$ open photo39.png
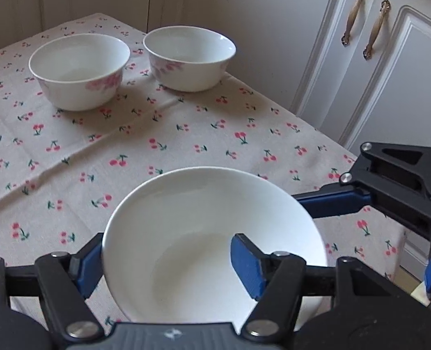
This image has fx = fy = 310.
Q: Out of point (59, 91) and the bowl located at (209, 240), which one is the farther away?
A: point (59, 91)
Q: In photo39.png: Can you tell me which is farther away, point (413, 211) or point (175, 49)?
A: point (175, 49)
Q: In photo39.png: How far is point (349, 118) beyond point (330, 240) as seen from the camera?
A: approx. 0.432 m
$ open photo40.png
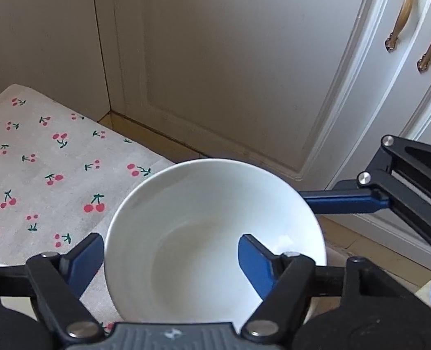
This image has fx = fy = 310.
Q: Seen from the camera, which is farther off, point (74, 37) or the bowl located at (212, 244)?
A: point (74, 37)
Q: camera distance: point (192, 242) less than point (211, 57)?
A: yes
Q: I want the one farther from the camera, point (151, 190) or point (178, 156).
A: point (178, 156)
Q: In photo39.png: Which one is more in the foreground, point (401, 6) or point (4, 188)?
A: point (4, 188)
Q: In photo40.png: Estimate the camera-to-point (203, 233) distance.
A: approx. 0.170 m
